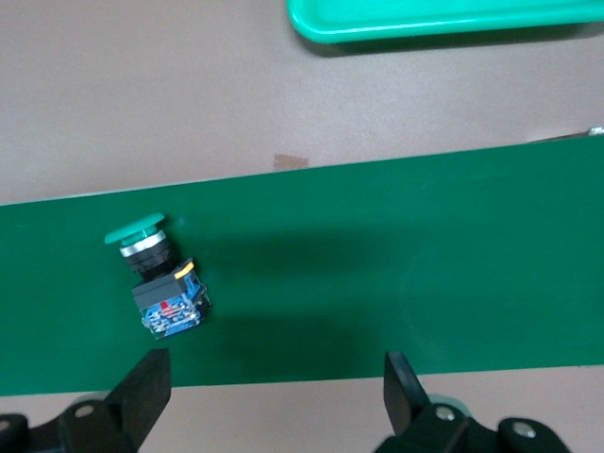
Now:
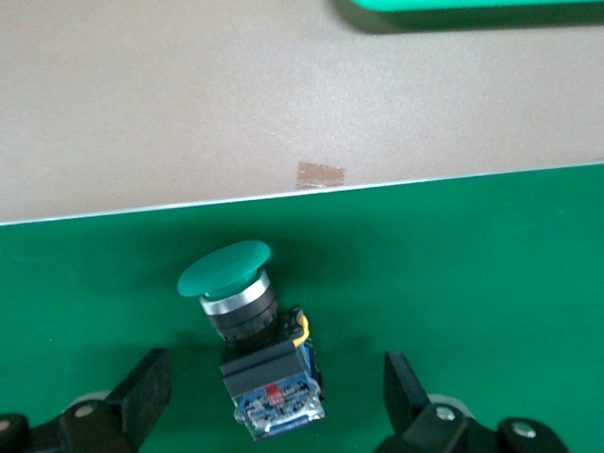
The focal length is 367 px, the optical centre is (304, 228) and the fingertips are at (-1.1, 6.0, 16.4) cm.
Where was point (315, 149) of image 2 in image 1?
[286, 144]
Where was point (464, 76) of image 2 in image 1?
[398, 86]
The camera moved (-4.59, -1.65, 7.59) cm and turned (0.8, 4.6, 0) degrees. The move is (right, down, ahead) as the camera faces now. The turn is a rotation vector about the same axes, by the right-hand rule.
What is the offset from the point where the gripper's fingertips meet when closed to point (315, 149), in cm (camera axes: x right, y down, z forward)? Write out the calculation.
Same point in image 1: (286, 144)
Lens distortion: small
Corrected for the turn = (286, 144) rotated by (-0.8, -4.6, 0) degrees = (256, 149)
Parallax in x = 256 - 315 = -59 px
Pixels from centre = 256 - 304 = -48 px
Depth = (focal length × move right - pixels from centre × move ahead) / parallax = (367 × (-4.59) - (-48) × 7.59) / (-59) = (-1684.53 - (-364.32)) / (-59) = -1320.21 / (-59) = 22.4 cm
Right of the camera = (x - centre x) × depth / focal length = (315 - 304) × 22.4 / 367 = 0.7 cm
Down from the camera = (y - centre y) × depth / focal length = (149 - 228) × 22.4 / 367 = -4.8 cm
Offset = (right, down, depth) - fingertips = (0.7, -4.8, 22.4) - (-1.1, 6.0, 16.4) = (1.8, -10.8, 6.0) cm
Between the fingers? no
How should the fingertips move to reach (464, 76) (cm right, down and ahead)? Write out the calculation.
Same point in image 1: (398, 86)
Lens distortion: small
Corrected for the turn = (398, 86) rotated by (-0.8, -4.6, 0) degrees = (367, 94)
Parallax in x = 367 - 464 = -97 px
Pixels from centre = 367 - 304 = 63 px
Depth = (focal length × move right - pixels from centre × move ahead) / parallax = (367 × (-4.59) - 63 × 7.59) / (-97) = (-1684.53 - 478.17) / (-97) = -2162.7 / (-97) = 22.3 cm
Right of the camera ≈ 9.9 cm
Down from the camera ≈ -9.3 cm
Offset = (right, down, depth) - fingertips = (9.9, -9.3, 22.3) - (-1.1, 6.0, 16.4) = (11.0, -15.3, 5.9) cm
Between the fingers? no
